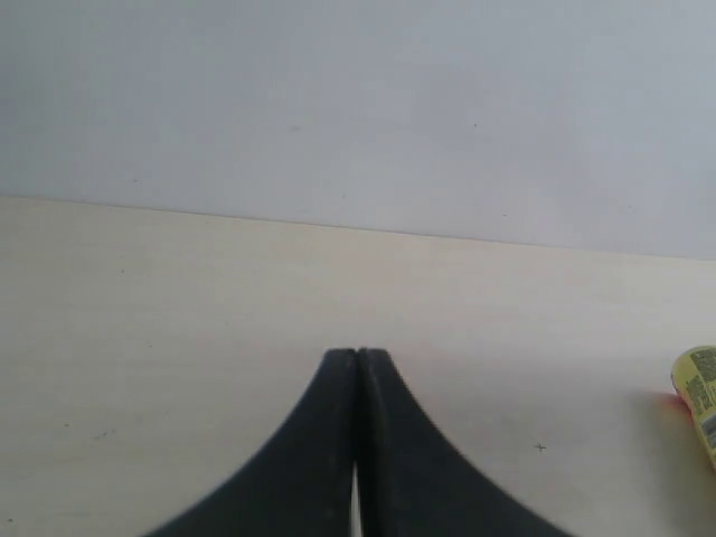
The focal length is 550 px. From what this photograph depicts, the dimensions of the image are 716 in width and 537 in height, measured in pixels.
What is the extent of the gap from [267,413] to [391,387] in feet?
1.101

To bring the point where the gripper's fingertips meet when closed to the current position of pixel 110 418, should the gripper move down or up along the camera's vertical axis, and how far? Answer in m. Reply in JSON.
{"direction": "down", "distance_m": 0.086}

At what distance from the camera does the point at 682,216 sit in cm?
87.6

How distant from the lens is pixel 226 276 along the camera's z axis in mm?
570

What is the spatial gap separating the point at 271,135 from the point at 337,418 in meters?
0.600

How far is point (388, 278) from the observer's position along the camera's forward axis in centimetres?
64.4

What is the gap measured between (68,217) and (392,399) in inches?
24.13

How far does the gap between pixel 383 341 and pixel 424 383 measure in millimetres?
61

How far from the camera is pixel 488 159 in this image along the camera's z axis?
74.0 centimetres

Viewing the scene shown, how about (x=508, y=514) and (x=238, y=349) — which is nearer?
(x=508, y=514)

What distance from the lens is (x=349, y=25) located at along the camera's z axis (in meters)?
0.613

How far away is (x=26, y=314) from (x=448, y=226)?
0.525 m

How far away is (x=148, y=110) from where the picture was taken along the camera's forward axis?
0.613 metres

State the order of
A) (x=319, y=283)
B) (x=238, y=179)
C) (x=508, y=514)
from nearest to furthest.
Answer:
(x=508, y=514)
(x=319, y=283)
(x=238, y=179)

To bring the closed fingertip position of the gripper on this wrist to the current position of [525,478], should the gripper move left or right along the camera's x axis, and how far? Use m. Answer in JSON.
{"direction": "right", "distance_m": 0.122}

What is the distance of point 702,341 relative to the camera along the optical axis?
0.669 metres

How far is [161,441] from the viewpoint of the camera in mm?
367

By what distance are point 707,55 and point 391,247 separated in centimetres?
48.9

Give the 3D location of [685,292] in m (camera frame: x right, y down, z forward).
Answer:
(0.475, 0.070, 0.804)

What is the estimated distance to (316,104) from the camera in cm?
65.0

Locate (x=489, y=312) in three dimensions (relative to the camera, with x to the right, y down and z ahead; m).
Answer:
(0.150, 0.077, 0.619)

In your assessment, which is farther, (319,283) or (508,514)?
(319,283)

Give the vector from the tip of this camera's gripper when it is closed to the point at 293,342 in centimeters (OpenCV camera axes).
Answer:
(-5.7, 5.7, 37.3)

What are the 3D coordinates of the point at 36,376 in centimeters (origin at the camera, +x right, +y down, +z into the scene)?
(-22.7, 9.4, 39.5)

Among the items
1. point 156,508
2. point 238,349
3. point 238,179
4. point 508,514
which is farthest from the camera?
point 238,179

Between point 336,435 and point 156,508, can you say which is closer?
point 336,435

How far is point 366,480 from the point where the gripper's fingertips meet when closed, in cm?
2.8
